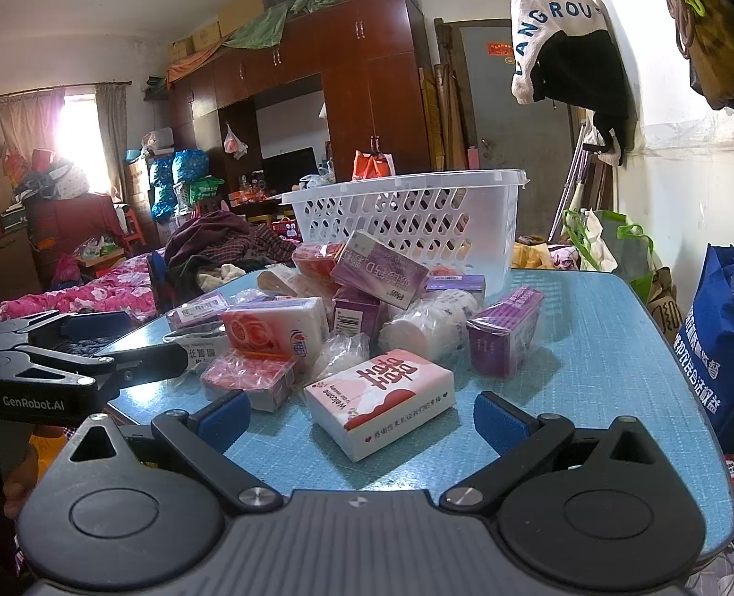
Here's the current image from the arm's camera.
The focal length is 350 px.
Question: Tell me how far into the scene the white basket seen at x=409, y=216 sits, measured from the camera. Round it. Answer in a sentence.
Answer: The white basket seen at x=409, y=216 sits 0.34 meters from the camera.

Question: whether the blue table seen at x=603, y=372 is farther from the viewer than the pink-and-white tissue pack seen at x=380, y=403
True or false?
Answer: true

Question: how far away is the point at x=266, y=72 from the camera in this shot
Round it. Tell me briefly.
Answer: The scene depth at the point at x=266, y=72 is 2.51 meters.

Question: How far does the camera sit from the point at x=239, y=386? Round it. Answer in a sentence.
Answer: The z-distance from the camera to the point at x=239, y=386 is 0.20 meters.

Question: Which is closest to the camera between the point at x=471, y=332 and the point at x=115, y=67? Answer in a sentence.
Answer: Looking at the point at x=471, y=332 and the point at x=115, y=67, the camera sits closer to the point at x=471, y=332.

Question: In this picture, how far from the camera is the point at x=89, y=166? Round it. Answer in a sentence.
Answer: In camera coordinates, the point at x=89, y=166 has a depth of 2.55 meters.

